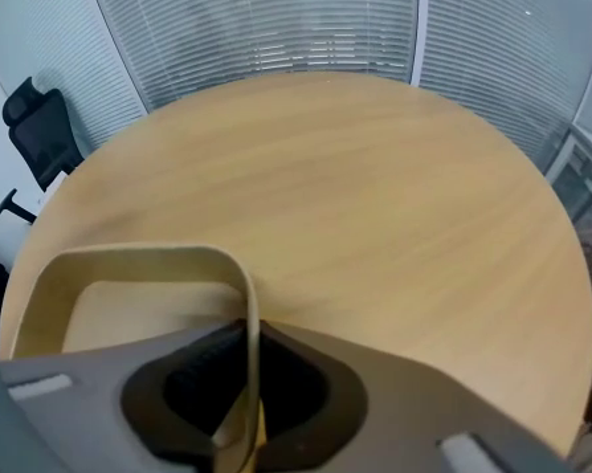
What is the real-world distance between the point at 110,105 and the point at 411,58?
1.30 meters

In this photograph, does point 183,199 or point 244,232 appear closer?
point 244,232

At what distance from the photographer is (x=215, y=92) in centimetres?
48.2

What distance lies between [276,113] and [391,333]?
0.39 m

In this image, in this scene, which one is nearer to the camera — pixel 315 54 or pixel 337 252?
pixel 337 252

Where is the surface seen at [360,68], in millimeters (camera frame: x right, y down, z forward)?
(256, -575, 571)

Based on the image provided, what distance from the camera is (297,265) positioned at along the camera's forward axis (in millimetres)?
174

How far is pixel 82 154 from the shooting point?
30.13 inches

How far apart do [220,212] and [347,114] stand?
0.991 ft

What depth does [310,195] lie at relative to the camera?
222 millimetres

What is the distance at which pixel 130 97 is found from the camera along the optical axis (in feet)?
1.89

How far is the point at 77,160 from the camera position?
57.4 centimetres

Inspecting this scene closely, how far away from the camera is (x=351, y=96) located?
39.7 cm

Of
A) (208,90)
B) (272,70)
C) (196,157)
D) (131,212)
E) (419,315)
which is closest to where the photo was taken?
(419,315)

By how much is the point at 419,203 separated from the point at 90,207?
1.582 ft

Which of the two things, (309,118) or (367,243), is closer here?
(367,243)

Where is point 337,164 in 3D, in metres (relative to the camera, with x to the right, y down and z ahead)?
(0.055, -0.091, 0.252)

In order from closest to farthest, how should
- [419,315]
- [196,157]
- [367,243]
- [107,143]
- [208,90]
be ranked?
[419,315] < [367,243] < [196,157] < [107,143] < [208,90]

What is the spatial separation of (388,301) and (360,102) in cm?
39.9

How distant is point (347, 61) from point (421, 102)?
358 mm

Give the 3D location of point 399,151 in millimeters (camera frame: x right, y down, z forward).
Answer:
(153, -117, 268)

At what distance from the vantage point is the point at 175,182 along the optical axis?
24.7cm

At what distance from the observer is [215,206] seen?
21.5 cm
